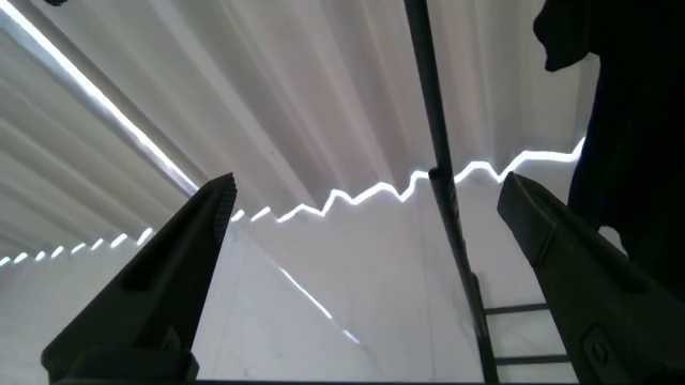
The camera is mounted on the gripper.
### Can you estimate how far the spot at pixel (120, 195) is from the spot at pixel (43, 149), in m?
Approximately 0.30 m

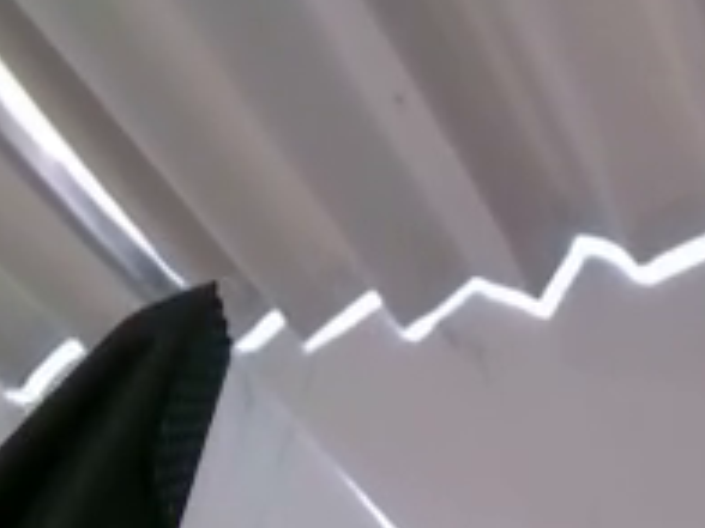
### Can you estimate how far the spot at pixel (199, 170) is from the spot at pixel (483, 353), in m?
Approximately 0.40 m

